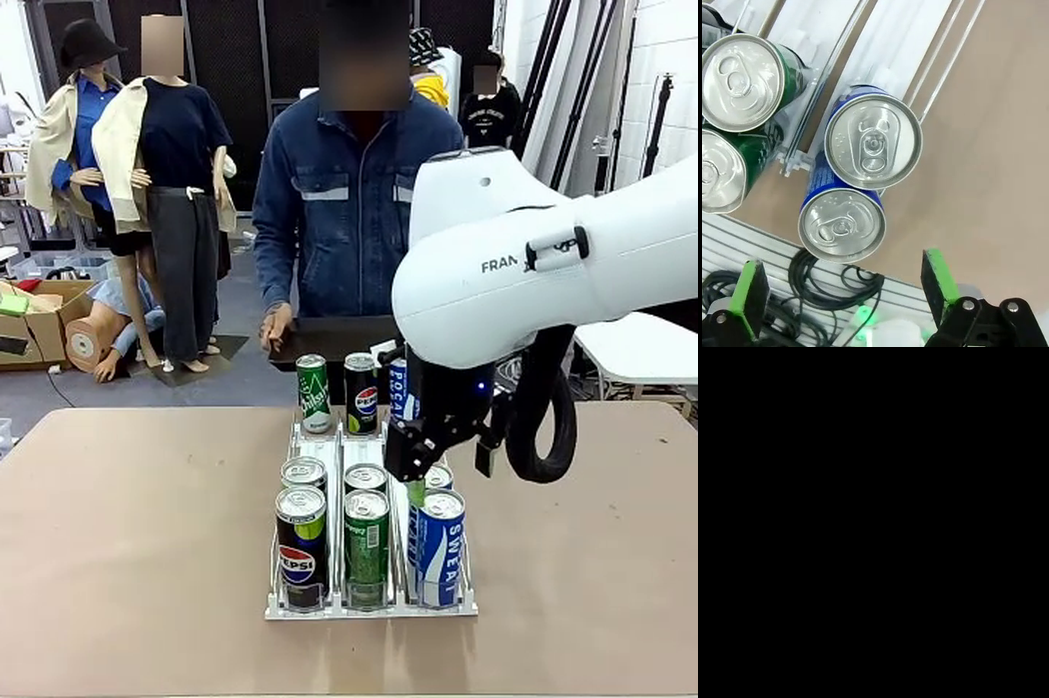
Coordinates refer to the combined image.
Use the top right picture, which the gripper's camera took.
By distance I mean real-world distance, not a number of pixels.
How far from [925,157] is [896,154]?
0.528 ft

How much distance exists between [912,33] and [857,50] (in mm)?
56

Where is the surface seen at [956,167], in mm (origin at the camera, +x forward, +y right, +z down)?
(311, 93, -8)

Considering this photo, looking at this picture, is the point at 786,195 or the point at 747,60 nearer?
the point at 747,60

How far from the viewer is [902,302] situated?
22.06 inches

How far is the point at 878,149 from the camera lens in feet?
0.476

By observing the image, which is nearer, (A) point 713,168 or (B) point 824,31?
(A) point 713,168

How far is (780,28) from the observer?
0.751ft

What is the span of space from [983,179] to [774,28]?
283mm

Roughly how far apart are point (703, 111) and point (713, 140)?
0.017 m

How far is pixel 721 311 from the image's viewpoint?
0.084 metres

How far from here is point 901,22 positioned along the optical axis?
0.801 feet

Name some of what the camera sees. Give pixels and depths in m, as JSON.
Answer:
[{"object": "blue can", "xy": [843, 224], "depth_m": 0.159}]

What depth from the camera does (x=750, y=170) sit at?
0.474ft

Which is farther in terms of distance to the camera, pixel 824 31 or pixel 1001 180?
pixel 1001 180

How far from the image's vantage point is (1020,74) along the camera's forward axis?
281mm

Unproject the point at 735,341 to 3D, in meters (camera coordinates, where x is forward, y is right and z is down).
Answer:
(0.072, -0.046, 0.055)

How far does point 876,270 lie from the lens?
0.348 metres
